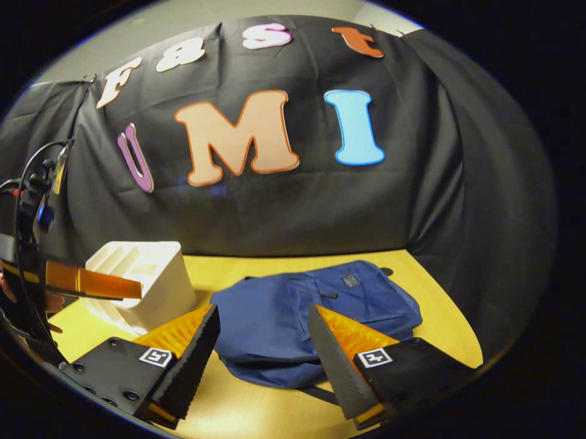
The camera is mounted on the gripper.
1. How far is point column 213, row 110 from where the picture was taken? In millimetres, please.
488 mm from the camera.
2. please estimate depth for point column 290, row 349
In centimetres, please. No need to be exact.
It's roughly 22 cm from the lens.
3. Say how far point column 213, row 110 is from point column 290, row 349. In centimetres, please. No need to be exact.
Around 71 cm.
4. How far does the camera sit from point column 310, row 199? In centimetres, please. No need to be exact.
It's roughly 61 cm from the lens.
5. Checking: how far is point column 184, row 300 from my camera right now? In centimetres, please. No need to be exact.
About 35 cm from the camera.
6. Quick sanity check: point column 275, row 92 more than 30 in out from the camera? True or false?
false
